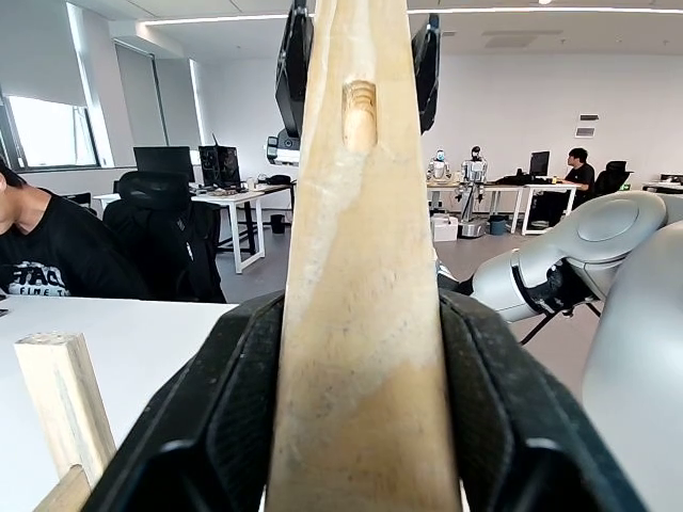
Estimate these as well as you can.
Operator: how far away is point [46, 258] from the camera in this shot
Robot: 861mm
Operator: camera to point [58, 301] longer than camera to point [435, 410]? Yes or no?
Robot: yes
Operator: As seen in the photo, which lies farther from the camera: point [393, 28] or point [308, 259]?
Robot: point [393, 28]
